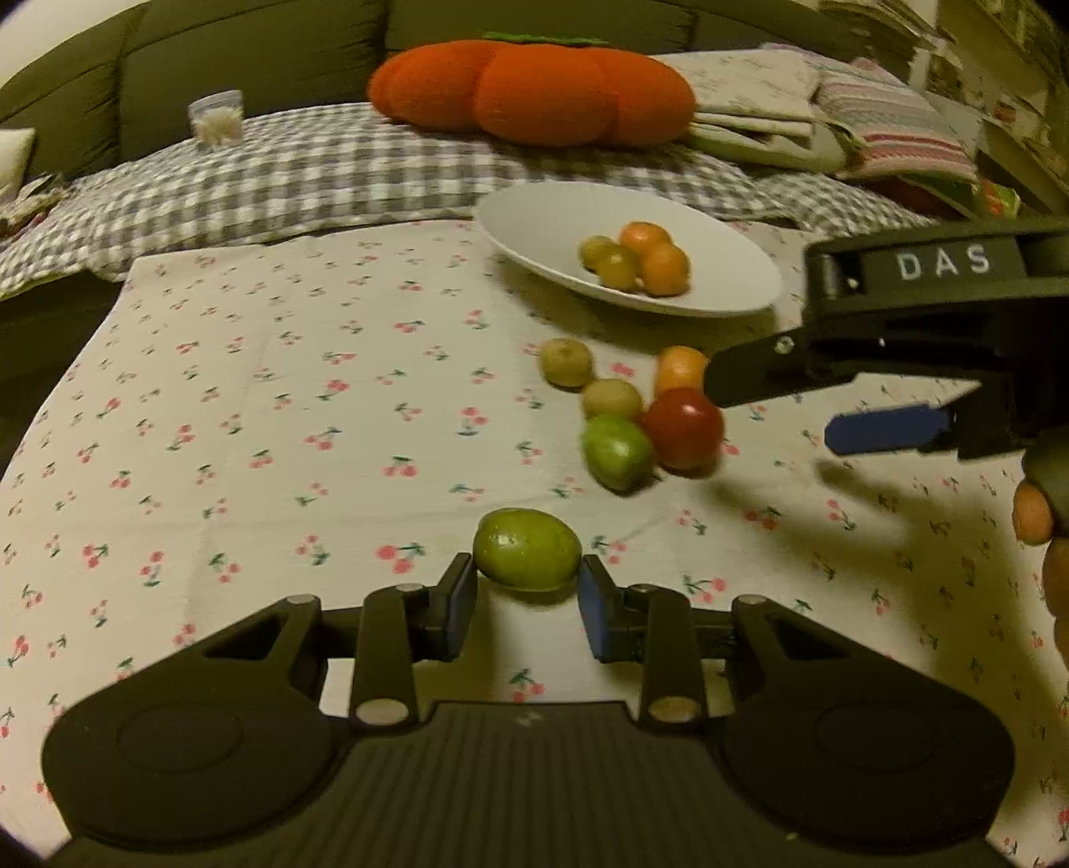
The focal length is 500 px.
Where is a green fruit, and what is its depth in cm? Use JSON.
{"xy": [525, 549], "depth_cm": 14.1}
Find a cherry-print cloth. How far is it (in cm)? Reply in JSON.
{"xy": [306, 414], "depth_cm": 22.4}
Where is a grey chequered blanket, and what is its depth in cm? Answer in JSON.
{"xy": [325, 167], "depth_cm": 35.9}
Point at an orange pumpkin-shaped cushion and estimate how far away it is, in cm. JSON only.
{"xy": [528, 95], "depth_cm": 34.2}
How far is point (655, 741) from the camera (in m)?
0.054
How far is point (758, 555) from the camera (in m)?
0.180
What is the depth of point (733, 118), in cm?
51.7
